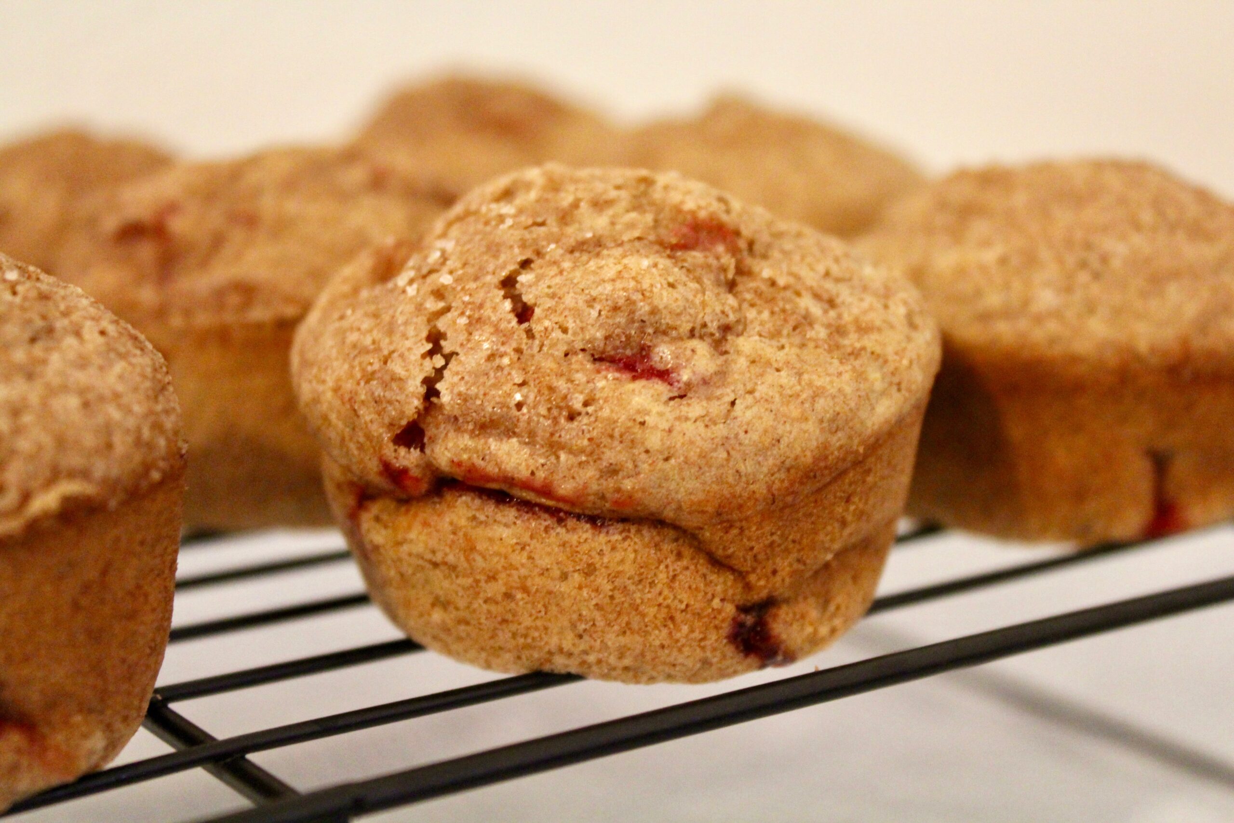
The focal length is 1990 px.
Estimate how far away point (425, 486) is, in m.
0.220
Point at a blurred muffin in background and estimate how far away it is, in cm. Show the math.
Pixel: (241, 303)
Opposite edges: (219, 526), (252, 155)
Size in the image = √((252 − 219)² + (526 − 155)²) = 372 px
True size ≈ 5.0 cm
Depth = focal length × true size / size in the image = 1990 × 5.0 / 372 = 26.7 cm
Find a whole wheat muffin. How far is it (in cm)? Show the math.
Pixel: (618, 427)
Opposite edges: (302, 407), (915, 442)
Size in the image = √((915 − 302)² + (442 − 407)²) = 614 px
True size ≈ 6.7 cm
Depth = focal length × true size / size in the image = 1990 × 6.7 / 614 = 21.7 cm
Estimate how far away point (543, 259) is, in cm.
22.2
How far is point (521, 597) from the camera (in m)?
0.219
